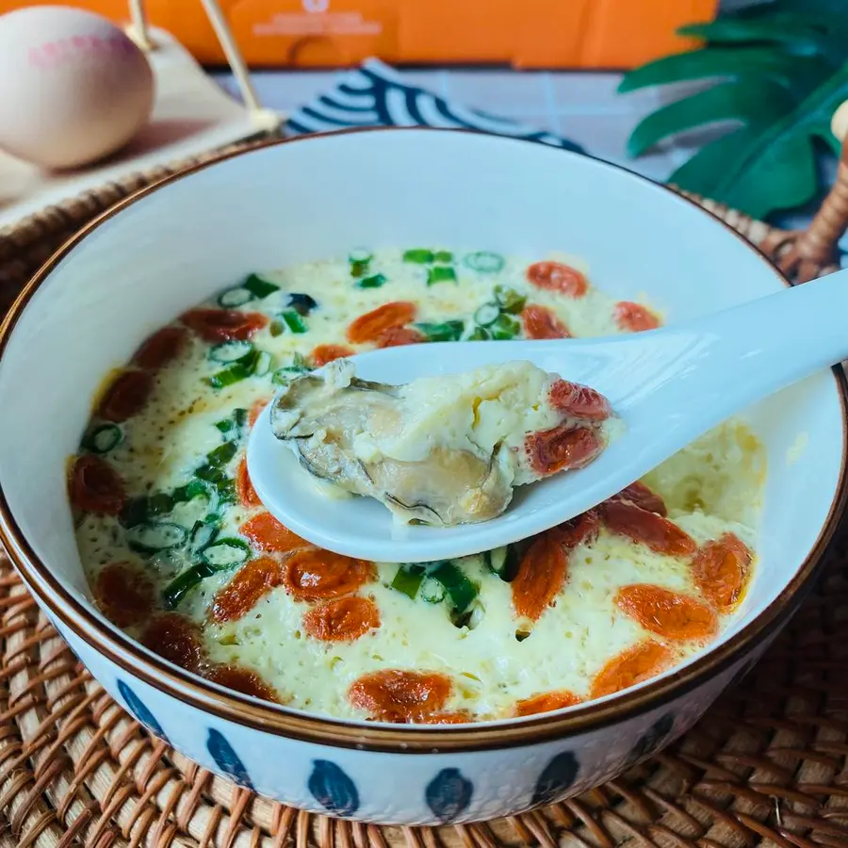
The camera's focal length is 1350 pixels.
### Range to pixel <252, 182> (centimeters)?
28.1 cm

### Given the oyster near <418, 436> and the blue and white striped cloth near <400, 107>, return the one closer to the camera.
the oyster

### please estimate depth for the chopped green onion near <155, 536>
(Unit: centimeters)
24.2 cm

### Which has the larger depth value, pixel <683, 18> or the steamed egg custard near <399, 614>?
pixel <683, 18>

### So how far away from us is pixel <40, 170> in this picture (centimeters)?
33.3 cm

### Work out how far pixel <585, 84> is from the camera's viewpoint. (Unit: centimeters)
41.7 cm

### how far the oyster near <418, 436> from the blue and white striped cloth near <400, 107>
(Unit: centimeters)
18.7 cm

